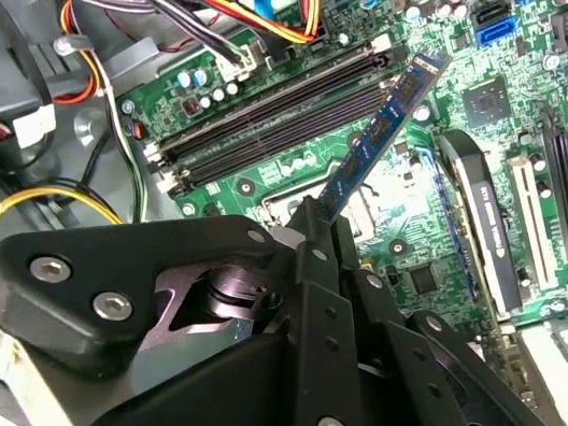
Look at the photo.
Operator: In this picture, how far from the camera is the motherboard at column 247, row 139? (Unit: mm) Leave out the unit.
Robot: 252
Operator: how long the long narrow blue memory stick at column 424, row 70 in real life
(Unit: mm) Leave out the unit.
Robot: 65
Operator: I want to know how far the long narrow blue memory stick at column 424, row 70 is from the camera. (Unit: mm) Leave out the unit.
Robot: 144
